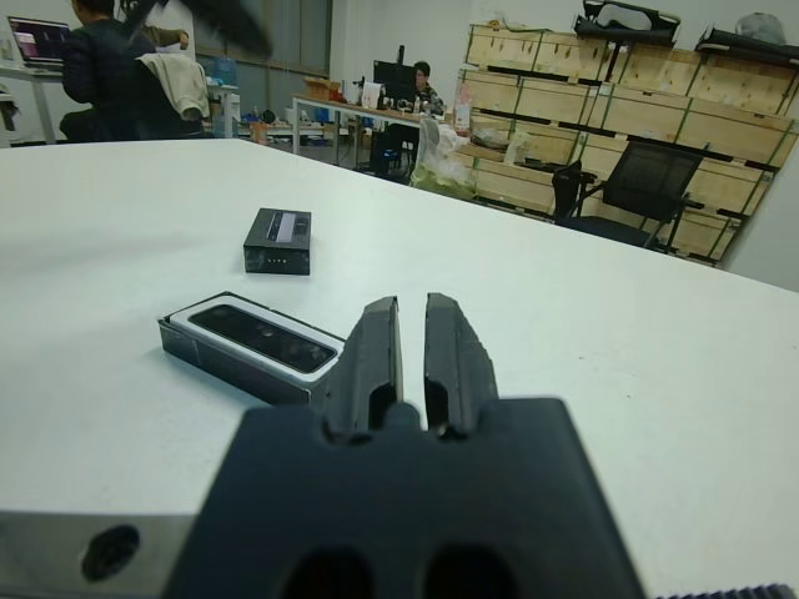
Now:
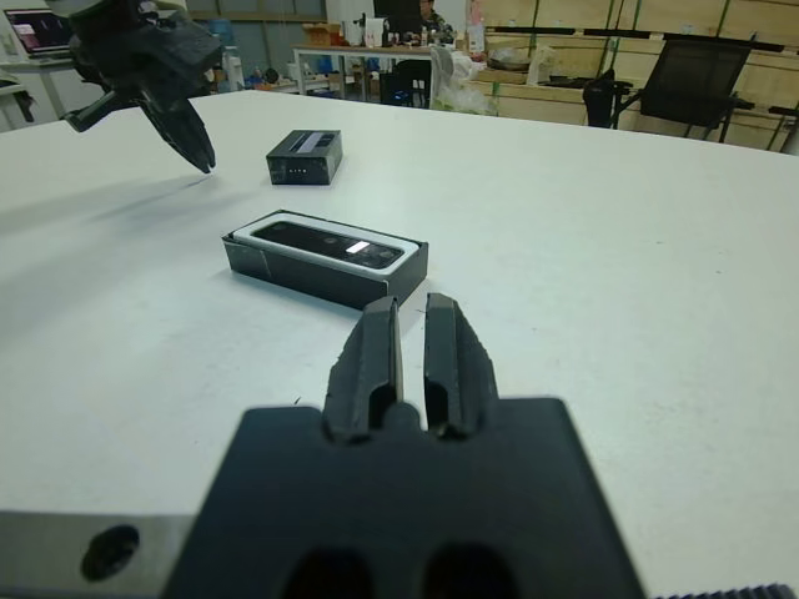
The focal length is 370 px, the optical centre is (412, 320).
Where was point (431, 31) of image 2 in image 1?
[423, 102]
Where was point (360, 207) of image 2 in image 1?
[312, 287]
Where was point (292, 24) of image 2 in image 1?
[295, 73]
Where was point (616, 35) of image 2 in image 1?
[585, 131]
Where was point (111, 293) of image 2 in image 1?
[34, 365]
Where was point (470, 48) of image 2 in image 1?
[456, 123]
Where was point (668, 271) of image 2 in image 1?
[583, 391]
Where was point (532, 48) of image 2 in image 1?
[511, 131]
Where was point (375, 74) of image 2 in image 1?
[368, 130]
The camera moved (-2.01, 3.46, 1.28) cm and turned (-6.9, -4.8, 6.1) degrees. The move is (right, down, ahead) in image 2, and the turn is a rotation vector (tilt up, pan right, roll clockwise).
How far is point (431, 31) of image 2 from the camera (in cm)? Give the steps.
In image 1: (423, 102)
Lens distortion: small
Without the rotation = (423, 102) rotated by (6.9, 4.8, -6.1) degrees = (429, 35)
Disparity in y = 35 − 31 = 4 px, too small to triangulate
Depth by eye ≈ 328.2 cm
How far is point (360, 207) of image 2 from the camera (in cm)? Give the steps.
In image 1: (312, 287)
Lens distortion: small
Without the rotation = (312, 287) rotated by (6.9, 4.8, -6.1) degrees = (338, 252)
Disparity in y = 252 − 207 = 45 px
Pixels from centre = 252 − 320 = -68 px
Depth = (focal length × move down − pixels from centre × move ahead) / disparity = (370 × 3.46 − (-68) × 1.28) / 45 = (1280.2 − (-87.04)) / 45 = 1367.24 / 45 = 30.4 cm
